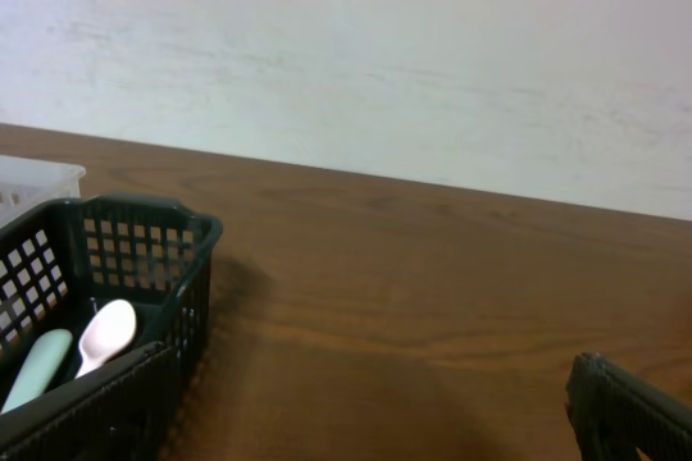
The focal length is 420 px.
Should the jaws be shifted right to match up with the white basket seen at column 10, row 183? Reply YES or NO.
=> NO
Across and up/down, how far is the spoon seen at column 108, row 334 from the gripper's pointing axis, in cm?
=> left by 18.4 cm and down by 11.6 cm
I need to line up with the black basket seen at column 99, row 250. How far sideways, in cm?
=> left by 20.5 cm
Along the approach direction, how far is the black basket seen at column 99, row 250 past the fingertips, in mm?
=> ~202 mm
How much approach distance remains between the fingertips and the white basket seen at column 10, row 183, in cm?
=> ~23.3 cm
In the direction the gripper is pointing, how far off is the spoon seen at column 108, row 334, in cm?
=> ~15.8 cm
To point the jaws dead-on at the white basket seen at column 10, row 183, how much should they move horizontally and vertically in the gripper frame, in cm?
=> left by 28.2 cm and down by 3.0 cm
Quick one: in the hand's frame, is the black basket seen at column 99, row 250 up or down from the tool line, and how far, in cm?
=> down by 7.2 cm
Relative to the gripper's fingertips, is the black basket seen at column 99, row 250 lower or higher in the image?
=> higher
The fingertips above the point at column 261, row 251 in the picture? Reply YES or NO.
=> NO
